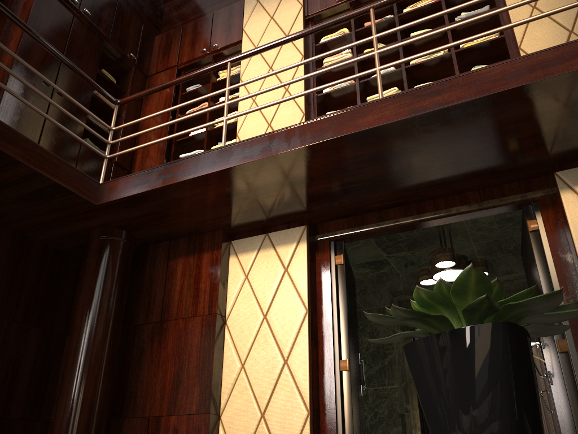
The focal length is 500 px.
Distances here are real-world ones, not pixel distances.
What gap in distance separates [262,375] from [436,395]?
260cm

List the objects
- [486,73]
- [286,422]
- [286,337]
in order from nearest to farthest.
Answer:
1. [486,73]
2. [286,422]
3. [286,337]

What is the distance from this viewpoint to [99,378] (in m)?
3.10

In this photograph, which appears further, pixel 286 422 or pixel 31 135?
pixel 31 135

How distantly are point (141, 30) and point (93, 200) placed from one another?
2.55 meters

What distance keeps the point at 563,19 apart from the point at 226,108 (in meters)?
2.17

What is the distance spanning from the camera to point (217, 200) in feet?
10.4

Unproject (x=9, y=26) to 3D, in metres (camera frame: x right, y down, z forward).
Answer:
(-2.15, -1.46, 3.86)

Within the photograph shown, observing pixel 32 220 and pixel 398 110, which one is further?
pixel 32 220

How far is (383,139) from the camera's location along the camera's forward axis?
102 inches

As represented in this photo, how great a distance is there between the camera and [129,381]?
11.0ft

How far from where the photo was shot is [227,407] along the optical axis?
120 inches

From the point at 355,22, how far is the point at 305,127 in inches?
75.3

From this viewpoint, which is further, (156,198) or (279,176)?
(156,198)

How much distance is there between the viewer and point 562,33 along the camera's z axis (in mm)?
3082

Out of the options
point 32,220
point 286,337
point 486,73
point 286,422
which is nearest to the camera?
point 486,73

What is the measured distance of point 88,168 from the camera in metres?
4.07

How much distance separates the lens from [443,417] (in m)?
0.55

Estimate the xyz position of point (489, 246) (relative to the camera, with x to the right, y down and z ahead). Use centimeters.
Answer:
(162, 24, 404)

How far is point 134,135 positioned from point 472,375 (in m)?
3.24

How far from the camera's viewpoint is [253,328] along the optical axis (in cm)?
319

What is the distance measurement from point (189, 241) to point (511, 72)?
7.70 feet

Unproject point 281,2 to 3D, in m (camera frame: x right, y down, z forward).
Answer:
(-0.07, -1.90, 4.45)
